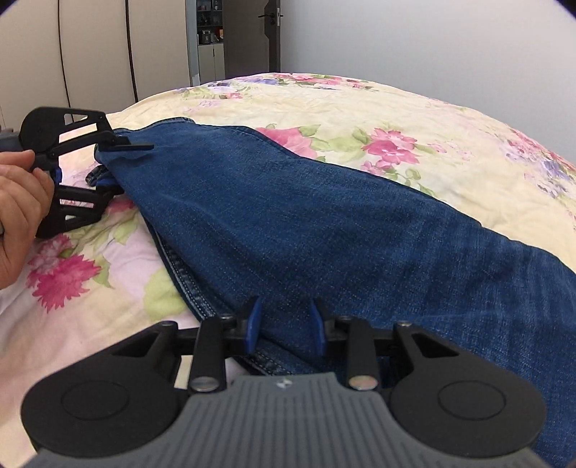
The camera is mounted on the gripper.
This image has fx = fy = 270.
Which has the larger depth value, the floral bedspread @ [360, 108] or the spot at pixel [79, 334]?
floral bedspread @ [360, 108]
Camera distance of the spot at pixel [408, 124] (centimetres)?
41.4
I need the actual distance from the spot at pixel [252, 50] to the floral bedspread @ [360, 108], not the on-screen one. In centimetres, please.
196.7
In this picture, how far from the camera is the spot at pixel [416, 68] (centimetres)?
134.8
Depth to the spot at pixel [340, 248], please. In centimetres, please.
17.3
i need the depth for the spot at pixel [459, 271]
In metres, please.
0.156
